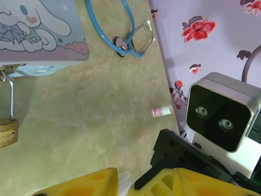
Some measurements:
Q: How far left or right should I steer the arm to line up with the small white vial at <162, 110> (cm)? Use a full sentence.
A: The left/right displacement of the small white vial at <162, 110> relative to the tool tip is 4.5cm to the right.
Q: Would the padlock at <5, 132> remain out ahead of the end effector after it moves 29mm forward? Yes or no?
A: Yes.
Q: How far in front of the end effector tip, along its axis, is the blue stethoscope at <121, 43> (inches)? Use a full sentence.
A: Ignoring sideways offset, the blue stethoscope at <121, 43> is ahead of the fingertips along the approach axis by 14.1in.
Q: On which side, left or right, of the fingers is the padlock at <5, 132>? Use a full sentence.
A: In the photo, the padlock at <5, 132> is found to the left of the gripper.
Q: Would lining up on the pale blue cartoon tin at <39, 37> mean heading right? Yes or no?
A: No.
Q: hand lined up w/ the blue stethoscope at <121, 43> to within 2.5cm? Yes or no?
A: No.
